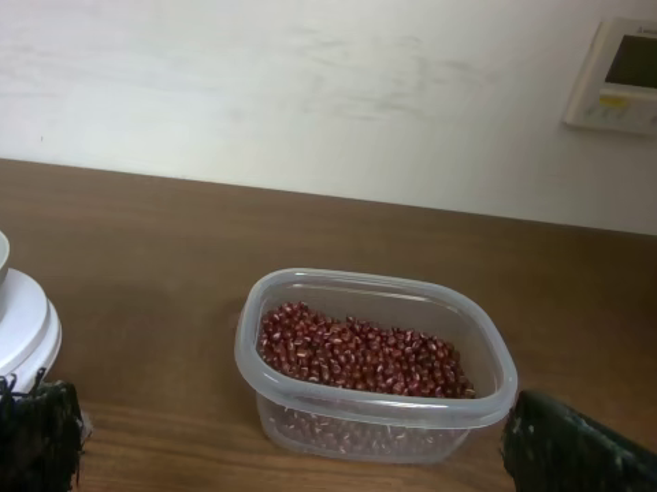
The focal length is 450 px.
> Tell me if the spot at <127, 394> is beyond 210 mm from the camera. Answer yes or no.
Yes.
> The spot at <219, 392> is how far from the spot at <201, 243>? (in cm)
~20.5 cm.
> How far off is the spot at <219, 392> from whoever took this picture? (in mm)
~303 mm.
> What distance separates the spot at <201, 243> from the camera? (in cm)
~46.9 cm.
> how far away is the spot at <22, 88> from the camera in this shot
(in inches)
~21.3 in.
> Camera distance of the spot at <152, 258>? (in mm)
~431 mm.
